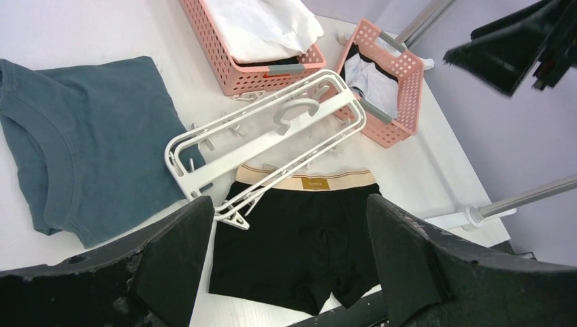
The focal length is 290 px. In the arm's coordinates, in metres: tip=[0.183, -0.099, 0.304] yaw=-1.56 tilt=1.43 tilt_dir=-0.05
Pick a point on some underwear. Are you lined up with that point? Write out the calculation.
Underwear: at (299, 258)
Spot straight below the gripper: (198, 284)
Error right in the picture ≈ 0.146 m
Error up in the picture ≈ 0.046 m
Picture right, in the arm's axes = (cos(yaw), sin(yaw)) = (cos(-1.56), sin(-1.56)) = (0.011, -1.000)
Picture up, in the arm's axes = (-sin(yaw), cos(yaw)) = (1.000, 0.011)
Move = error right * picture right + error up * picture up = 0.146 * (0.011, -1.000) + 0.046 * (1.000, 0.011) = (0.048, -0.145) m
Target = tip + move = (0.183, -0.099) + (0.048, -0.145) = (0.231, -0.244) m
Distance to move = sqrt(0.048^2 + (-0.145)^2) = 0.153 m
Lined up (within 0.02 m)? 0.153 >= 0.02, so no
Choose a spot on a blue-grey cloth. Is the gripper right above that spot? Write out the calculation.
Blue-grey cloth: at (90, 122)
Spot straight below the gripper: (198, 284)
Error right in the picture ≈ -0.173 m
Error up in the picture ≈ 0.186 m
Picture right, in the arm's axes = (cos(yaw), sin(yaw)) = (cos(-1.56), sin(-1.56)) = (0.011, -1.000)
Picture up, in the arm's axes = (-sin(yaw), cos(yaw)) = (1.000, 0.011)
Move = error right * picture right + error up * picture up = -0.173 * (0.011, -1.000) + 0.186 * (1.000, 0.011) = (0.184, 0.175) m
Target = tip + move = (0.183, -0.099) + (0.184, 0.175) = (0.367, 0.076) m
Distance to move = sqrt(0.184^2 + 0.175^2) = 0.254 m
Lined up (within 0.02 m)? 0.254 >= 0.02, so no
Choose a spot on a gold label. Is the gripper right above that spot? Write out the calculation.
Gold label: at (311, 183)
Spot straight below the gripper: (198, 284)
Error right in the picture ≈ 0.172 m
Error up in the picture ≈ 0.182 m
Picture right, in the arm's axes = (cos(yaw), sin(yaw)) = (cos(-1.56), sin(-1.56)) = (0.011, -1.000)
Picture up, in the arm's axes = (-sin(yaw), cos(yaw)) = (1.000, 0.011)
Move = error right * picture right + error up * picture up = 0.172 * (0.011, -1.000) + 0.182 * (1.000, 0.011) = (0.184, -0.170) m
Target = tip + move = (0.183, -0.099) + (0.184, -0.170) = (0.367, -0.269) m
Distance to move = sqrt(0.184^2 + (-0.170)^2) = 0.251 m
Lined up (within 0.02 m)? 0.251 >= 0.02, so no
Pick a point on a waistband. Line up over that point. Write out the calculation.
Waistband: at (349, 180)
Spot straight below the gripper: (198, 284)
Error right in the picture ≈ 0.256 m
Error up in the picture ≈ 0.206 m
Picture right, in the arm's axes = (cos(yaw), sin(yaw)) = (cos(-1.56), sin(-1.56)) = (0.011, -1.000)
Picture up, in the arm's axes = (-sin(yaw), cos(yaw)) = (1.000, 0.011)
Move = error right * picture right + error up * picture up = 0.256 * (0.011, -1.000) + 0.206 * (1.000, 0.011) = (0.209, -0.254) m
Target = tip + move = (0.183, -0.099) + (0.209, -0.254) = (0.392, -0.353) m
Distance to move = sqrt(0.209^2 + (-0.254)^2) = 0.329 m
Already lined up (within 0.02 m)? 0.329 >= 0.02, so no
